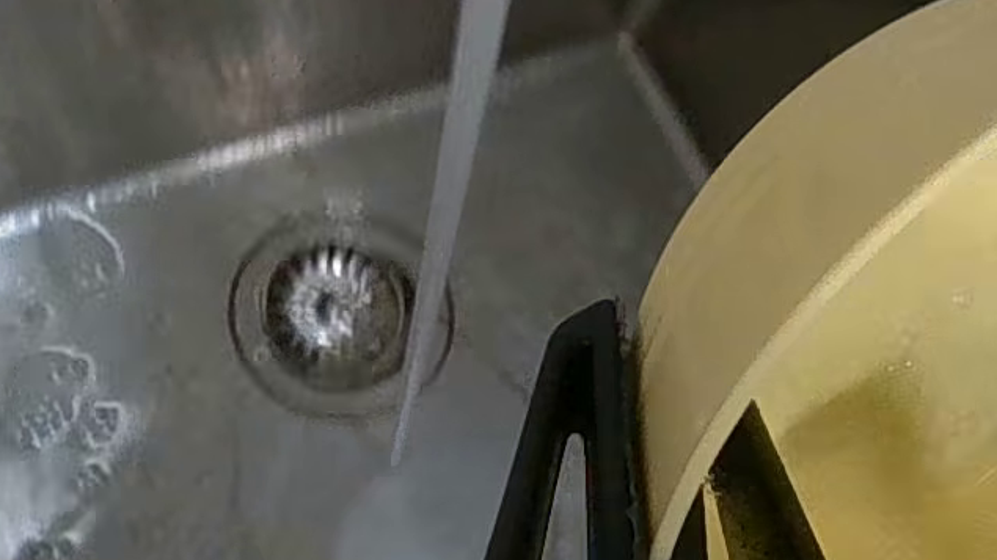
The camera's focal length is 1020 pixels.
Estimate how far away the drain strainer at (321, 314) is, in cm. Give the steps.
Physical size ≈ 11.1 cm
Opposite edges: (312, 415), (330, 216)
Size in the image = √((330 - 312)² + (415 - 216)²) = 200 px
Distance = focal length × physical size / size in the image = 1020 × 11.1 / 200 = 56.6 cm
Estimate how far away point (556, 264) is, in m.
0.583
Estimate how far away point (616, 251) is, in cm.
59.6
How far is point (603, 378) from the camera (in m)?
0.113
